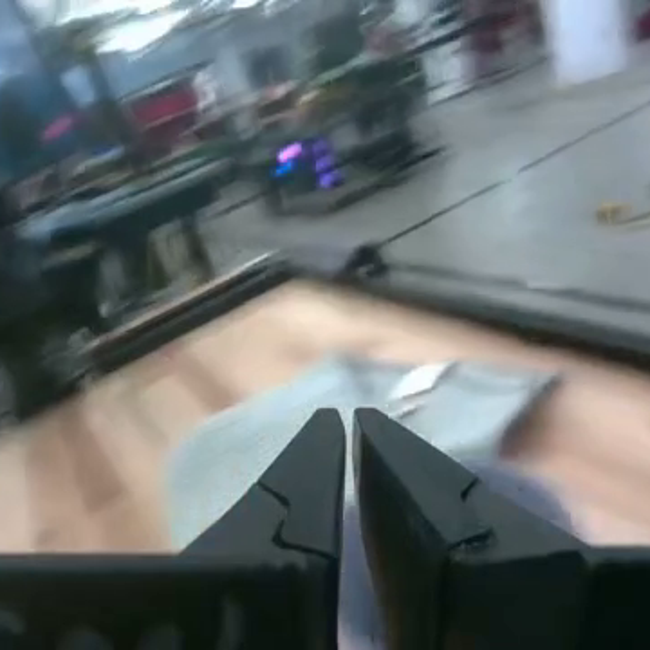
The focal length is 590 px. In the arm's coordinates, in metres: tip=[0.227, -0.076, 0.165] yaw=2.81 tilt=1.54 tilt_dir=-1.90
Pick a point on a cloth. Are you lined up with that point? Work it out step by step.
Cloth: at (481, 396)
Where the gripper would land, going straight down: below the picture
Offset right in the picture ~ 0.077 m
Offset up in the picture ~ 0.261 m
Picture right, in the arm's axes = (cos(yaw), sin(yaw)) = (cos(2.81), sin(2.81)) = (-0.946, 0.326)
Picture up, in the arm's axes = (-sin(yaw), cos(yaw)) = (-0.326, -0.946)
Move = offset right * picture right + offset up * picture up = 0.077 * (-0.946, 0.326) + 0.261 * (-0.326, -0.946) = (-0.158, -0.222) m
Goal = tip + move = (0.227, -0.076) + (-0.158, -0.222) = (0.069, -0.298) m
Length of the move = sqrt((-0.158)**2 + (-0.222)**2) = 0.272 m
Lined up (within 0.02 m)? 0.272 >= 0.02, so no
